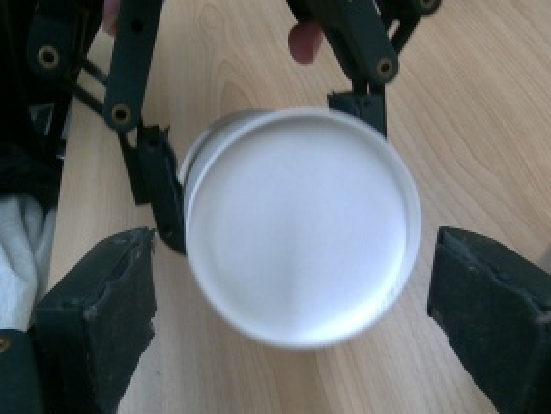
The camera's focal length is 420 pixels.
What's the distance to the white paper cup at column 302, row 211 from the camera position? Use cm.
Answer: 11.4
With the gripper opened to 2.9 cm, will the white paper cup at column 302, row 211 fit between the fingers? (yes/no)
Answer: No.
